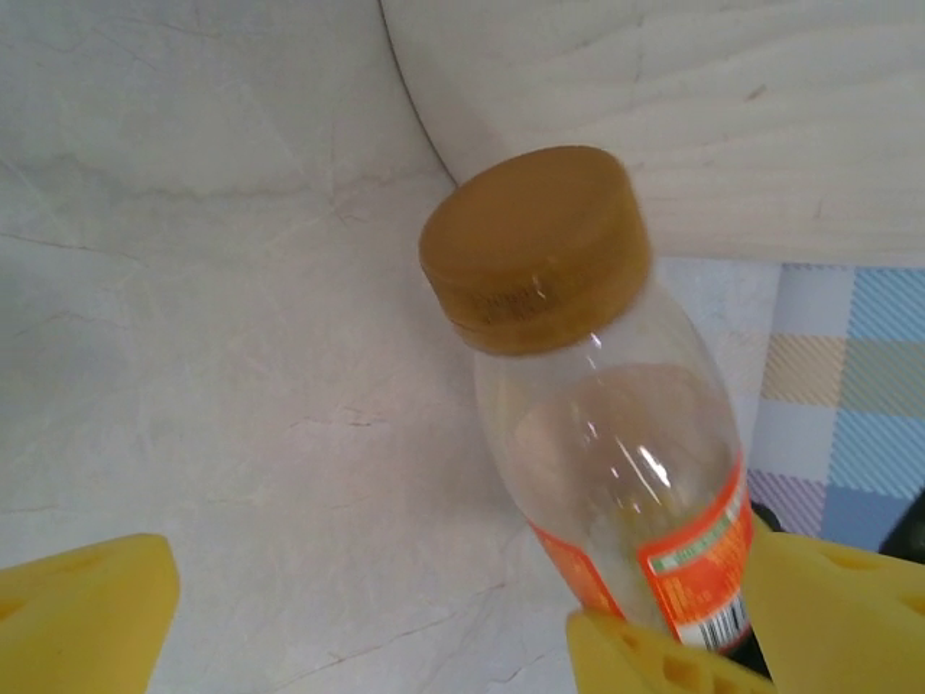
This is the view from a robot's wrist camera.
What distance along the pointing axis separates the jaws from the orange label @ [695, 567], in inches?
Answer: 1.4in.
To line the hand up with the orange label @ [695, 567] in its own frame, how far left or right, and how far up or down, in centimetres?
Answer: Right: 6.0cm; down: 3.8cm.
